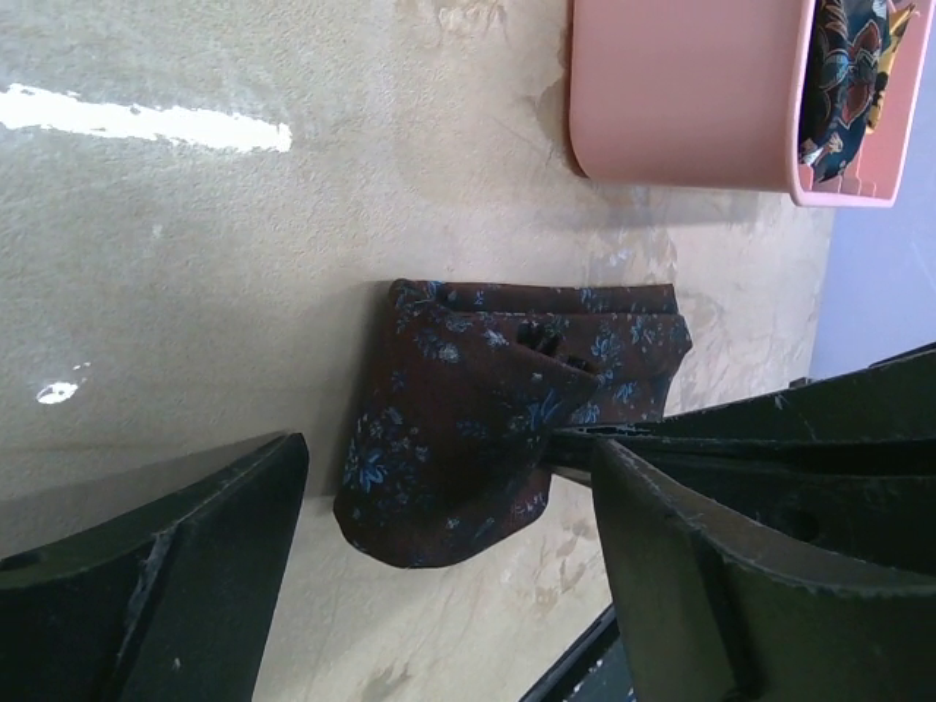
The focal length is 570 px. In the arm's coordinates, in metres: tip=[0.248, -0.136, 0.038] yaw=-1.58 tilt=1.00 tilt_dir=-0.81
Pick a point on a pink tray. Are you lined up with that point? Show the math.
Pink tray: pixel (688, 87)
Where the gripper would land if it went straight down: (446, 449)
Error right in the picture ≈ 0.091 m
Error up in the picture ≈ 0.102 m
Picture right, in the arm's axes = (cos(yaw), sin(yaw)) = (cos(-1.58), sin(-1.58)) = (-0.009, -1.000)
Picture up, in the arm's axes = (-sin(yaw), cos(yaw)) = (1.000, -0.009)
Move = error right * picture right + error up * picture up = 0.091 * (-0.009, -1.000) + 0.102 * (1.000, -0.009) = (0.101, -0.092) m
New position = tip + move = (0.248, -0.136) + (0.101, -0.092) = (0.349, -0.228) m
Length of the move = sqrt(0.101^2 + (-0.092)^2) = 0.137 m
Lined up (within 0.02 m)? 0.137 >= 0.02, so no
